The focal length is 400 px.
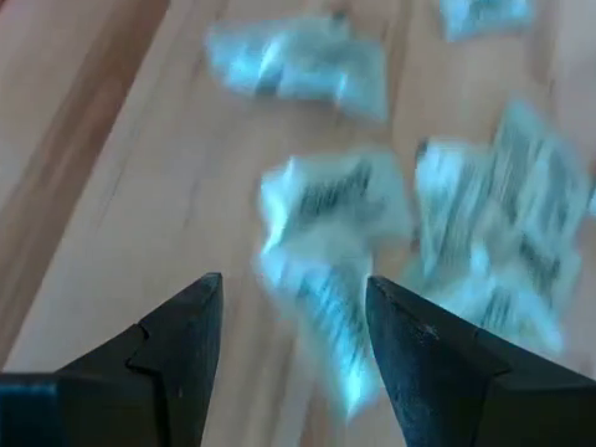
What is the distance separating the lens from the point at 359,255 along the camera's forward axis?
13.8 centimetres

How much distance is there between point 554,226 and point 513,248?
0.102 ft

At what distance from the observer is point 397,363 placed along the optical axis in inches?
3.63

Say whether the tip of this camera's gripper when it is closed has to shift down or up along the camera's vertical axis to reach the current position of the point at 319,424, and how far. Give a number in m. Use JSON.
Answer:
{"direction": "down", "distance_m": 0.044}

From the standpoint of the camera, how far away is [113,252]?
11.5cm

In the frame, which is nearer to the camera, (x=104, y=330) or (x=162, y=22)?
(x=104, y=330)

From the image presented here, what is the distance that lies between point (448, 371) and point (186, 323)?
4.8 cm

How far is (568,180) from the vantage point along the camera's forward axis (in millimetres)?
195

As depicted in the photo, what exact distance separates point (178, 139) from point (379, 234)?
0.078m

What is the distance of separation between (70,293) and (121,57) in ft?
0.257

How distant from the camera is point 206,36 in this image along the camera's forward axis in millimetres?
143

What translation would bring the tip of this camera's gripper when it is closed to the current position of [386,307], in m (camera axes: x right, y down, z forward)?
(0.020, 0.000, -0.012)

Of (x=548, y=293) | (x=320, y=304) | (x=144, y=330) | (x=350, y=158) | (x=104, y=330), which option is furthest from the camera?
(x=548, y=293)

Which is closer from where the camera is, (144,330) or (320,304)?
(144,330)

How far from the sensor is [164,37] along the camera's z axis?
0.137 metres

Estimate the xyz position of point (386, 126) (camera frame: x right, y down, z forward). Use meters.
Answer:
(0.036, -0.039, 0.166)

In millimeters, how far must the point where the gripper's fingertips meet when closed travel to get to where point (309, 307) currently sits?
21

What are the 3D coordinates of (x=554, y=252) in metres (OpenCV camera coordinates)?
(0.109, 0.012, 0.179)

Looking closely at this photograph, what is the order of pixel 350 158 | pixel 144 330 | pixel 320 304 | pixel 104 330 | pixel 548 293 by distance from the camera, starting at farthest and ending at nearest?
1. pixel 548 293
2. pixel 350 158
3. pixel 320 304
4. pixel 104 330
5. pixel 144 330

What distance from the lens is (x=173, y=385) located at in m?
0.069

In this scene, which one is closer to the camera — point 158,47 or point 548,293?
point 158,47

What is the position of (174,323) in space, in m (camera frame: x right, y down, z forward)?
(-0.023, 0.019, 0.074)

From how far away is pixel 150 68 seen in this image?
0.132m

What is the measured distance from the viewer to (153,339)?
6.7cm

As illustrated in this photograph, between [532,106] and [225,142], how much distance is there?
156 millimetres

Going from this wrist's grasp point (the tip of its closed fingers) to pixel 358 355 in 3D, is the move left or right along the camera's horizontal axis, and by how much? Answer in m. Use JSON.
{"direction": "right", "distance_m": 0.019}

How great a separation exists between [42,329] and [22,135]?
0.057 m
